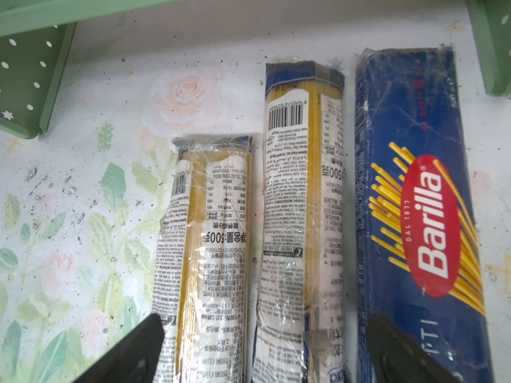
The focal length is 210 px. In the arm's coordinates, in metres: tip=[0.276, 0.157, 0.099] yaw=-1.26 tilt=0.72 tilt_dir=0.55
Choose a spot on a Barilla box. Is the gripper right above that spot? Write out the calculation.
Barilla box: at (416, 234)
Where the gripper would land: (279, 300)
Offset right in the image ~ 0.088 m
Offset up in the image ~ 0.040 m
Image right, in the arm's axes = (cos(yaw), sin(yaw)) = (cos(-1.26), sin(-1.26)) = (0.306, -0.952)
Image up, in the arm's axes = (-sin(yaw), cos(yaw)) = (0.952, 0.306)
Move = offset right * image right + offset up * image up = 0.088 * (0.306, -0.952) + 0.040 * (0.952, 0.306) = (0.065, -0.072) m
Target = tip + move = (0.276, 0.157) + (0.065, -0.072) = (0.341, 0.085) m
Distance to move = sqrt(0.065**2 + (-0.072)**2) = 0.097 m
Lined up (within 0.02 m)? 0.097 >= 0.02, so no
